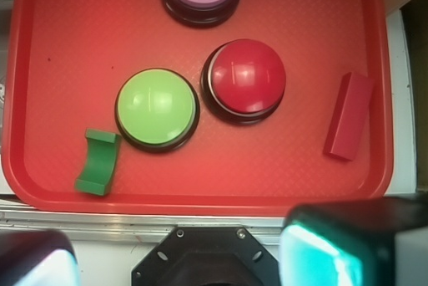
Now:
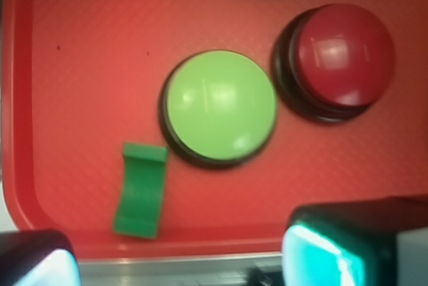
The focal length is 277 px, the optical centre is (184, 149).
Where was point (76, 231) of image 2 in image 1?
[50, 192]
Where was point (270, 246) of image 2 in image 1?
[189, 211]
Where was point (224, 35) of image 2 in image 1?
[168, 57]
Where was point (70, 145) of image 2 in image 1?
[51, 130]
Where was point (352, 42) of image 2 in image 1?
[252, 67]
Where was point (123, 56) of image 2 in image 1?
[94, 68]
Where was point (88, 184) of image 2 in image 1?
[61, 159]
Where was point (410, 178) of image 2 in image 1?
[304, 170]
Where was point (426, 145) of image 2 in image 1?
[319, 146]
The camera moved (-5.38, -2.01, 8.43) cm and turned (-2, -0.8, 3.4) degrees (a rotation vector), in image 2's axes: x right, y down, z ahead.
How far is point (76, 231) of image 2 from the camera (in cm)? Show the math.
Match in image 1: (50, 192)
Lens distortion: small
Without the rotation = (50, 192) rotated by (2, 0.8, -3.4) degrees = (58, 190)
Disparity in y = 190 − 231 = -41 px
Pixels from centre = 190 − 149 = 41 px
Depth = (focal length × move down − pixels from centre × move ahead) / disparity = (277 × (-2.01) − 41 × 8.43) / (-41) = (-556.77 − 345.63) / (-41) = -902.4 / (-41) = 22.0 cm
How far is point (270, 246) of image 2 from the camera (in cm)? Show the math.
Match in image 1: (189, 211)
Lens distortion: small
Without the rotation = (189, 211) rotated by (2, 0.8, -3.4) degrees = (196, 200)
Disparity in x = 196 − 270 = -74 px
Pixels from centre = 196 − 184 = 12 px
Depth = (focal length × move right − pixels from centre × move ahead) / disparity = (277 × (-5.38) − 12 × 8.43) / (-74) = (-1490.26 − 101.16) / (-74) = -1591.42 / (-74) = 21.5 cm
